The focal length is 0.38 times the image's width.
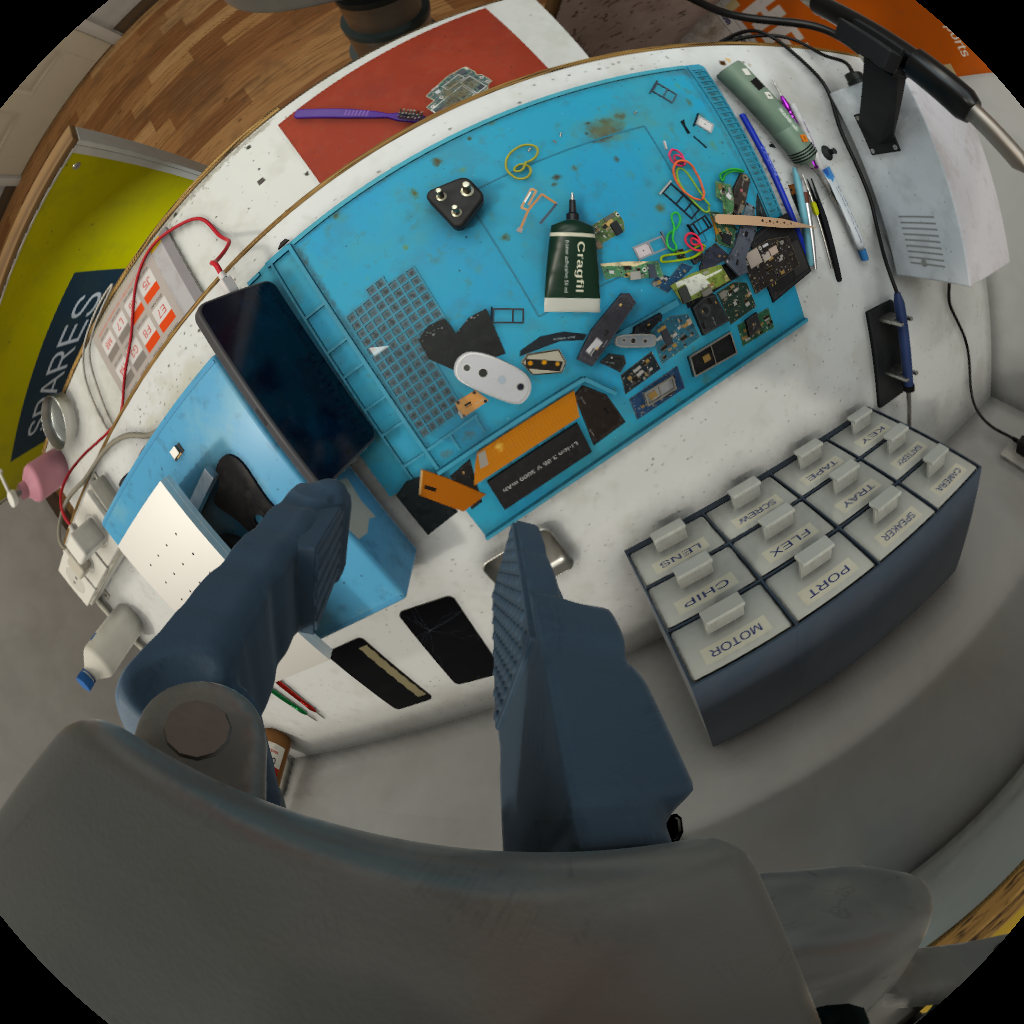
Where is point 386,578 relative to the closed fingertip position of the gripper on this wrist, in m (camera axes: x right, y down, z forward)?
(-0.098, 0.037, 0.163)

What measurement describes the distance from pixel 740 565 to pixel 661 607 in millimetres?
82

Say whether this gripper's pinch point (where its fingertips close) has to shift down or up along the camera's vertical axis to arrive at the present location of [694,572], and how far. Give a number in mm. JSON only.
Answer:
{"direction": "down", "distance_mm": 36}

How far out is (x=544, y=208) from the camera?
9.55 inches

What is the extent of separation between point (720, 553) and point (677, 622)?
0.08 meters

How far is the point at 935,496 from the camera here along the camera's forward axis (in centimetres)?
20.9

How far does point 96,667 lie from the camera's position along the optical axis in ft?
1.02

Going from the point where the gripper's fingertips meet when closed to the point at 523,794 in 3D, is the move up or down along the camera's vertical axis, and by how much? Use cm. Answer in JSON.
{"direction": "down", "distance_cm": 3.2}

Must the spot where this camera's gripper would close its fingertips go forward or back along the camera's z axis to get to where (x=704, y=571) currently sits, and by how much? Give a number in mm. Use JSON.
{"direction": "forward", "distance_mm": 176}

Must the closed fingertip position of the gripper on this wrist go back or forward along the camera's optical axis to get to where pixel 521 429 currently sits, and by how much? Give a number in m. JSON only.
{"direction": "forward", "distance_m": 0.188}

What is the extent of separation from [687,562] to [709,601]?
4.0 cm

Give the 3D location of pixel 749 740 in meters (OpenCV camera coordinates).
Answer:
(0.251, 0.242, 0.313)

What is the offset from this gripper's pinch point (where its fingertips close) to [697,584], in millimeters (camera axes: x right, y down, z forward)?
(171, 48, 178)

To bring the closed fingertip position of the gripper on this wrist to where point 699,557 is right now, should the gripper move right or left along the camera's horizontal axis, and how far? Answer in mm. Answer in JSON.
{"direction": "right", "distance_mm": 170}

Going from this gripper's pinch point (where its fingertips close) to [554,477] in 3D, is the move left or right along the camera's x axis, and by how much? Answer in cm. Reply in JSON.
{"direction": "right", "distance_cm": 4.3}

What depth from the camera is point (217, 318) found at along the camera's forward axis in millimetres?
199

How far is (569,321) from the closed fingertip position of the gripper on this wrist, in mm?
231

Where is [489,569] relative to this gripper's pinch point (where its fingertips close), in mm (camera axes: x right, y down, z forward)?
(-19, 41, 254)

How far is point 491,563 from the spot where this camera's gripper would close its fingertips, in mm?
260

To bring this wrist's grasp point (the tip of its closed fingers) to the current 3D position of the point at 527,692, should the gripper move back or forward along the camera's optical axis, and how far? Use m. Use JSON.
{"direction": "back", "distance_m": 0.072}
